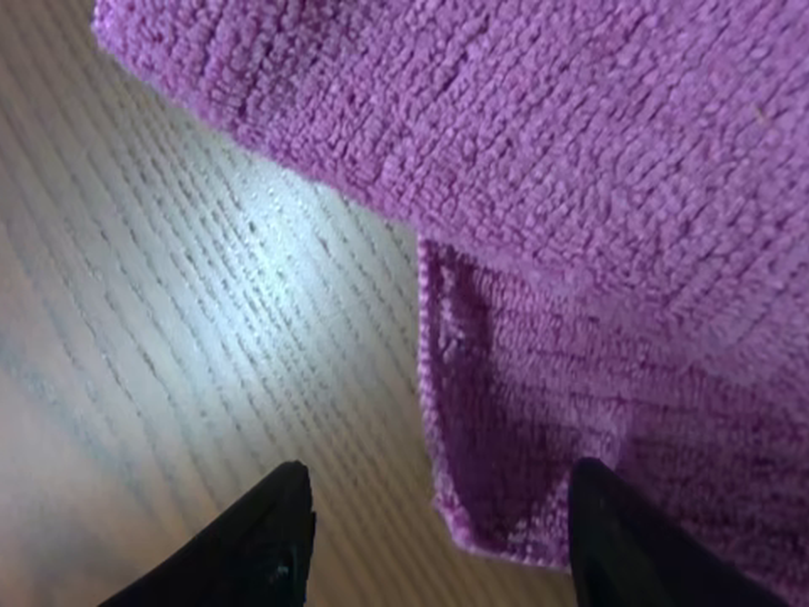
Find the offset of the cloth at (676, 169) from the fingertip point, expressed in the gripper frame. Roughly is fine.
4 centimetres to the right, then 6 centimetres up, then 1 centimetre forward.
